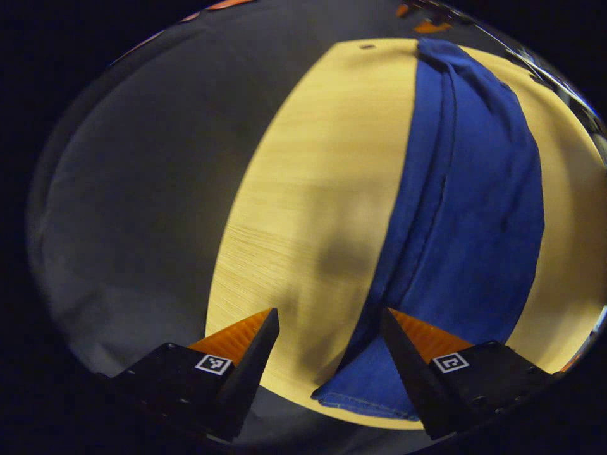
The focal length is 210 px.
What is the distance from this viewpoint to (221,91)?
251 millimetres

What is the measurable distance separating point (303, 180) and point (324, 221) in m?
0.080

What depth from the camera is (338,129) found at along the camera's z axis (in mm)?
271

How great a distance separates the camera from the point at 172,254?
0.292m

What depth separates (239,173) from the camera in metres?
0.374

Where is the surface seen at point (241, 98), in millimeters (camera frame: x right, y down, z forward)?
(-125, -274, 297)

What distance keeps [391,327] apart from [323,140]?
0.284 meters

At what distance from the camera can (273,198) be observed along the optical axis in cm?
29.7

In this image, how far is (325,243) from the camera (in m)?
0.231

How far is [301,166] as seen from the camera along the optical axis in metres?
0.285

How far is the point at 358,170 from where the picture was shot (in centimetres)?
23.4

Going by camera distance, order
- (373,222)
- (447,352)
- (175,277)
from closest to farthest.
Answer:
(447,352) < (373,222) < (175,277)

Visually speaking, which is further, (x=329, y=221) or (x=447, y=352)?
(x=329, y=221)

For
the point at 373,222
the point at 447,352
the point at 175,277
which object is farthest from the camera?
the point at 175,277

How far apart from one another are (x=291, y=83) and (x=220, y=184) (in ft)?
1.099

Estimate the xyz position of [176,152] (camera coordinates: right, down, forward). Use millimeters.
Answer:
(-195, -126, 241)

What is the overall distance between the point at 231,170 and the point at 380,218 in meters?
0.290

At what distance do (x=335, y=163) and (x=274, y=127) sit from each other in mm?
194

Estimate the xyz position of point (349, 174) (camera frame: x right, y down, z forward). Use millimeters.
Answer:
(56, -76, 239)

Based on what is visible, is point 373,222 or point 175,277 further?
point 175,277

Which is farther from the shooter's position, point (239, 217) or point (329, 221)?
point (239, 217)

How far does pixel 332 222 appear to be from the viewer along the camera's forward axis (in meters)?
0.234

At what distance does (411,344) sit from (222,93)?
43.0cm
